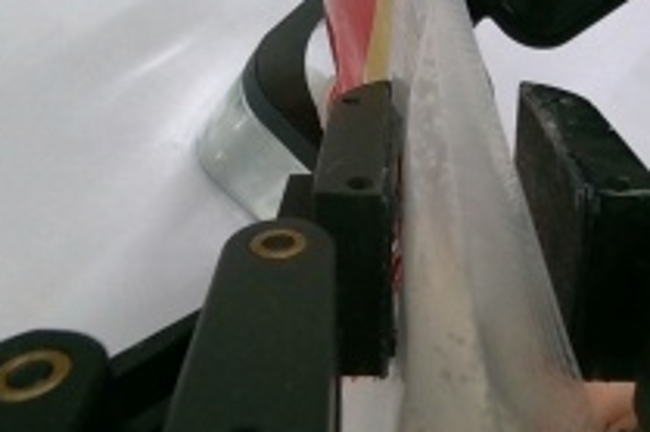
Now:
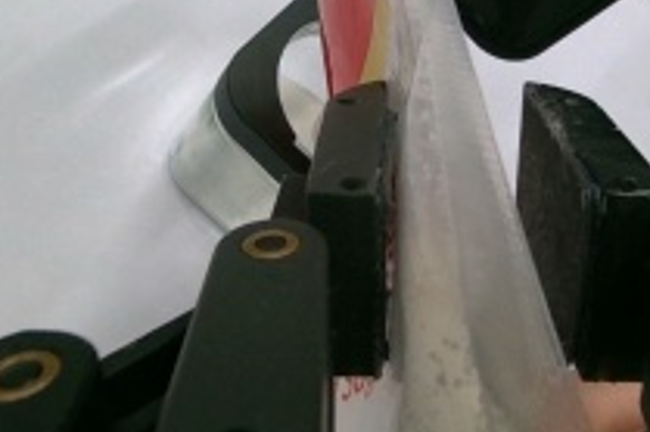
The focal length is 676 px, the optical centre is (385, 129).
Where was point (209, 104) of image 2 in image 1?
[238, 87]
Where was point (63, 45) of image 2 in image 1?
[96, 29]
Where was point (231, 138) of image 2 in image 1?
[259, 121]
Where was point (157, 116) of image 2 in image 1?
[185, 100]
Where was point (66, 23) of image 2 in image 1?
[99, 7]
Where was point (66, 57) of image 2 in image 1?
[99, 41]
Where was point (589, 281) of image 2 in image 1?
on the gripper
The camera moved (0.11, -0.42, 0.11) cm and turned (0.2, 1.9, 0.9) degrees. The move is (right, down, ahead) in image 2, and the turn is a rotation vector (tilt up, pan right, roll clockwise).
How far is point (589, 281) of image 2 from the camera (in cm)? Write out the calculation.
In image 1: it moves with the camera, so can't triangulate
Estimated depth: about 8.2 cm
